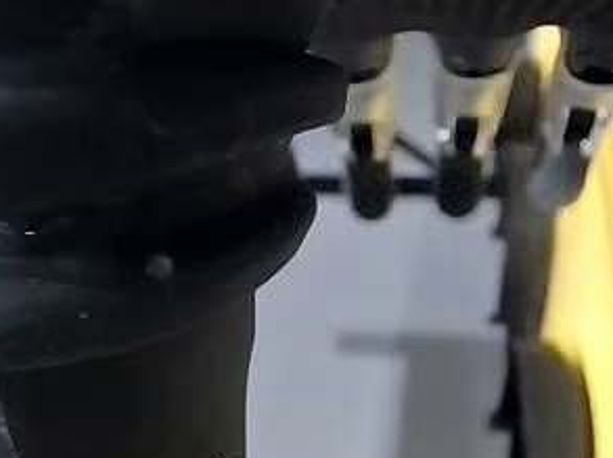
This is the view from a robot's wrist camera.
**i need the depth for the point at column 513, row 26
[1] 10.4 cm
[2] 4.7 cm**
[1] 10.4 cm

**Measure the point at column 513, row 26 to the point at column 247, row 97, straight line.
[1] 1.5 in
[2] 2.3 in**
[2] 2.3 in

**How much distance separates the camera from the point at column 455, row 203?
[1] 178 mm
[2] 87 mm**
[1] 178 mm

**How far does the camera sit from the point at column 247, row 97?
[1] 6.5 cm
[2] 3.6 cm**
[1] 6.5 cm

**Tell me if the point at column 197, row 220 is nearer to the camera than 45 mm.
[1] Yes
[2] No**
[2] No

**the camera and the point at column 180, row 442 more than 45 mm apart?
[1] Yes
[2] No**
[1] Yes

